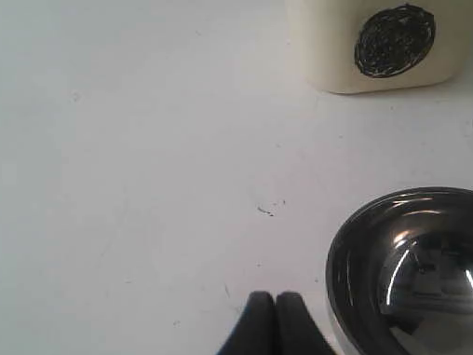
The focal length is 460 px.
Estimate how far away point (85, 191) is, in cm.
34.8
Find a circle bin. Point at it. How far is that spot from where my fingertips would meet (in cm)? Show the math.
Where the fingertips would meet: at (274, 325), depth ≈ 12.0 cm
Circle bin: at (386, 42), depth ≈ 37.9 cm
Forward = object depth - fingertip depth = 37.9 - 12.0 = 25.9 cm
Right of the fingertips ≈ 9.6 cm
Down from the fingertips ≈ -16.4 cm
Distance = sqrt(forward^2 + right^2 + down^2) = sqrt(25.9^2 + 9.6^2 + (-16.4)^2) = 32.1 cm
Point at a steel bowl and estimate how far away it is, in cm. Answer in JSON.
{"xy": [451, 299], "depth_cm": 24.3}
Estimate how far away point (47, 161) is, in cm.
37.9
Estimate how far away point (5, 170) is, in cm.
37.2
